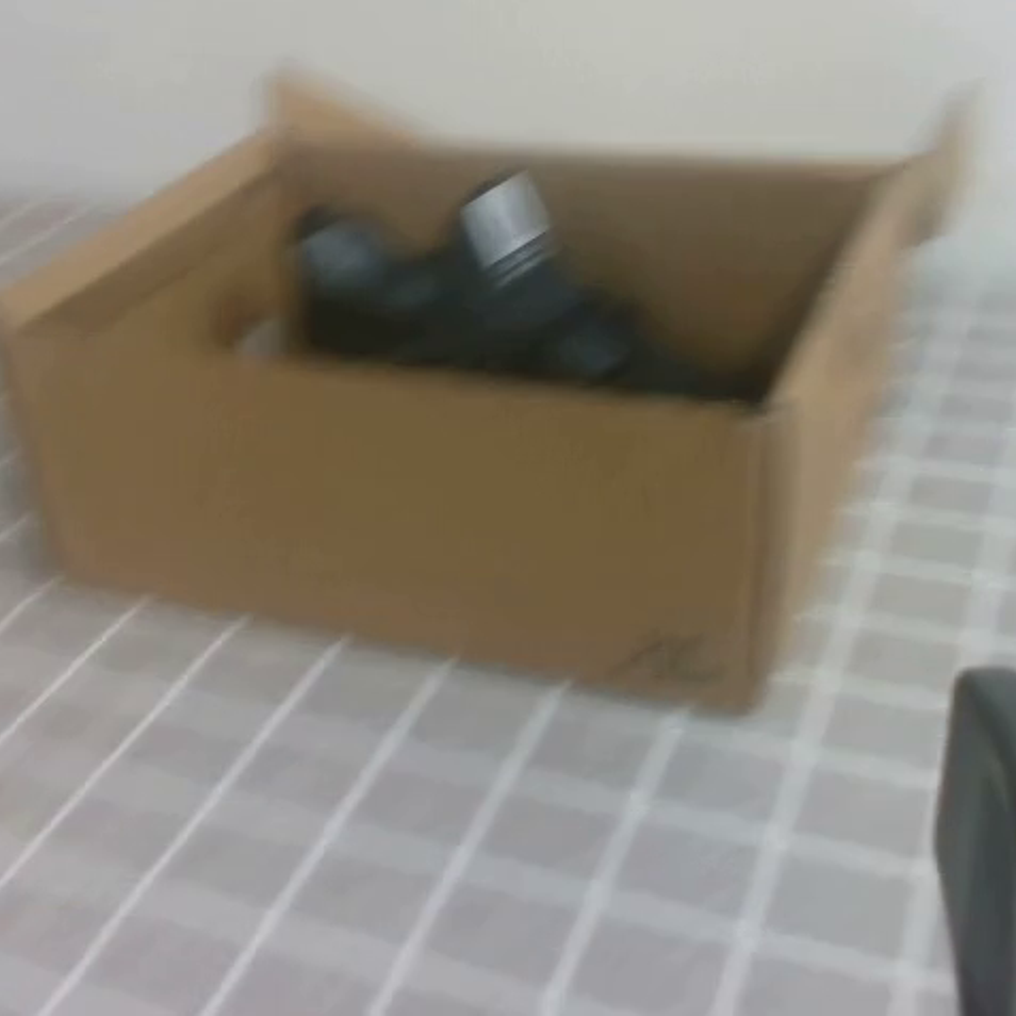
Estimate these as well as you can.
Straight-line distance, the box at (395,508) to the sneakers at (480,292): five inches.
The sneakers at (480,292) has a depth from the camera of twenty-two inches.
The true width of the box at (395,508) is fourteen inches.
